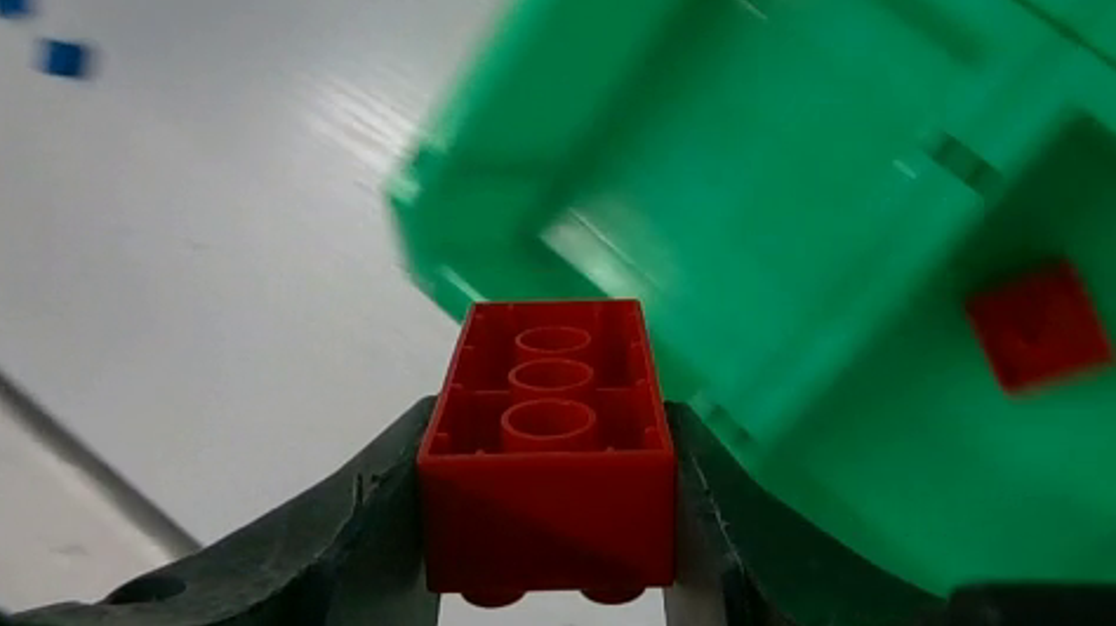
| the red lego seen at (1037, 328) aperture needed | 3 cm |
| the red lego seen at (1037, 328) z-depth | 28 cm |
